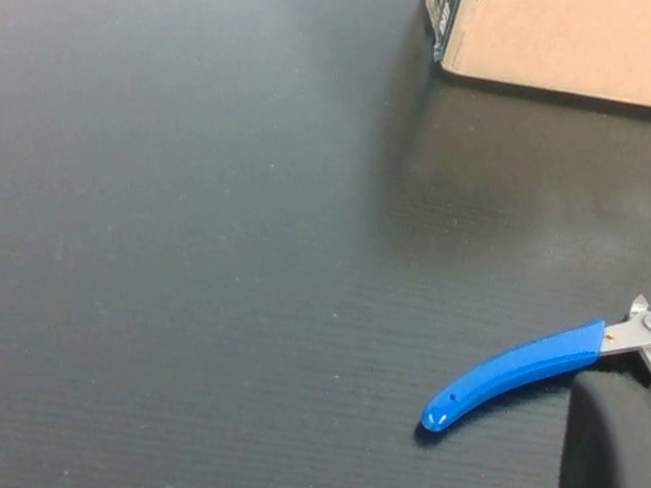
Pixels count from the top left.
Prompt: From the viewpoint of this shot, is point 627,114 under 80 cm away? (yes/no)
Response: yes

